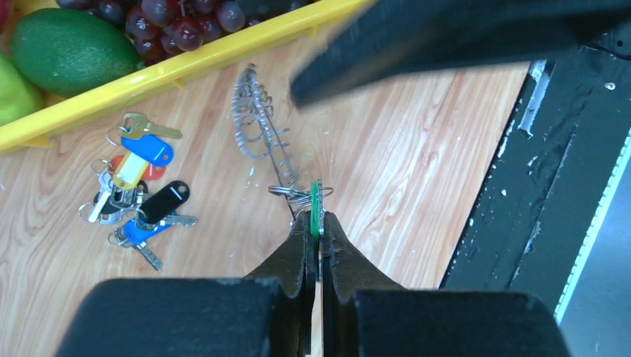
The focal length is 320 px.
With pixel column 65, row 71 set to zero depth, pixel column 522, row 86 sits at 89 mm.
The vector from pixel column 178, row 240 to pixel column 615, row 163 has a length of 435 mm.
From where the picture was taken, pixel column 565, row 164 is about 317 mm away.
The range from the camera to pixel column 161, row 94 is 289 mm.
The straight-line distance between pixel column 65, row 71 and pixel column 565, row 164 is 440 mm.
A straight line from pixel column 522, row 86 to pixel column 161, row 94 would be 345 mm long.
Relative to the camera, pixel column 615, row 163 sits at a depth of 321 mm.
